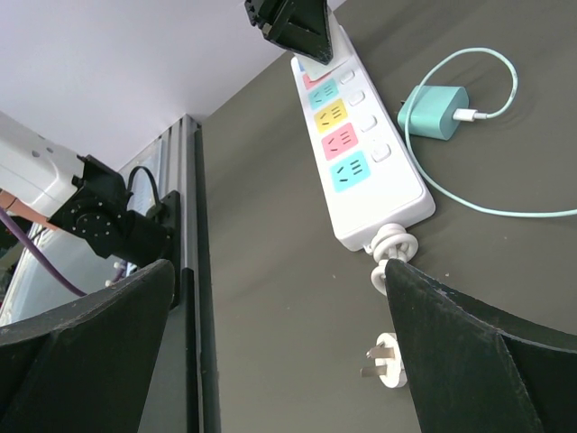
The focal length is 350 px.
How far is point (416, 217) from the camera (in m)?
0.272
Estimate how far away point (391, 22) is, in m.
0.428
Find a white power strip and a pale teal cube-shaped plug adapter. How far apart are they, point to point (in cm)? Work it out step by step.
White power strip: at (373, 187), depth: about 28.7 cm
Pale teal cube-shaped plug adapter: at (435, 105), depth: about 29.2 cm
Offset across the image: about 8.7 cm
Depth offset = 29.2 - 28.7 = 0.5 cm
Distance = sqrt(offset across the image^2 + depth offset^2) = sqrt(8.7^2 + 0.5^2) = 8.7 cm
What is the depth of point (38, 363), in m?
0.067
